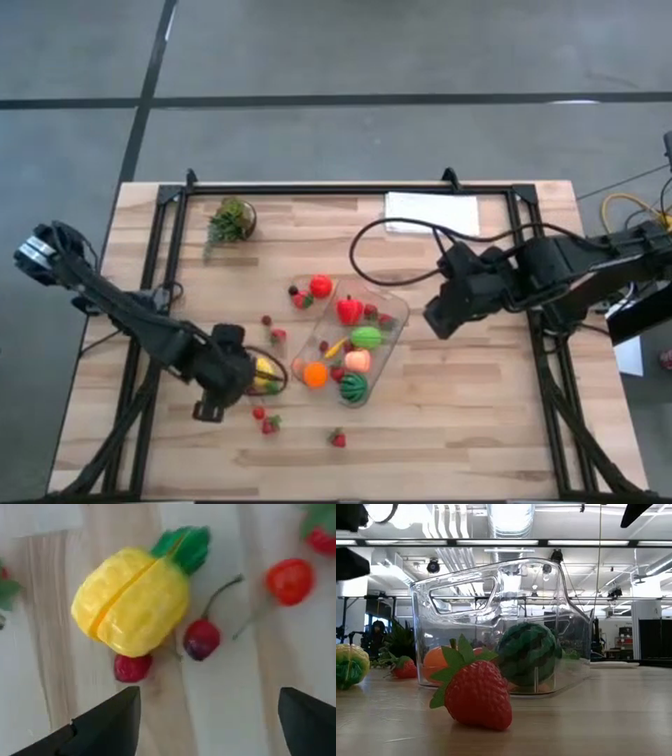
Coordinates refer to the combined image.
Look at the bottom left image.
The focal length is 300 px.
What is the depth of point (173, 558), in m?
0.144
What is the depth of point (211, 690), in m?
0.181
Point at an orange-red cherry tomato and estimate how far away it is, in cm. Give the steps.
Position in the image: (290, 580)
Opposite edges: (274, 596), (308, 562)
Size in the image = √((308 − 274)² + (596 − 562)²) = 48 px
True size ≈ 2.4 cm
Distance = focal length × true size / size in the image = 300 × 2.4 / 48 = 15.0 cm
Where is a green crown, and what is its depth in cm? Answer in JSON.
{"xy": [190, 550], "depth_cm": 14.7}
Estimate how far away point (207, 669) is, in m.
0.179
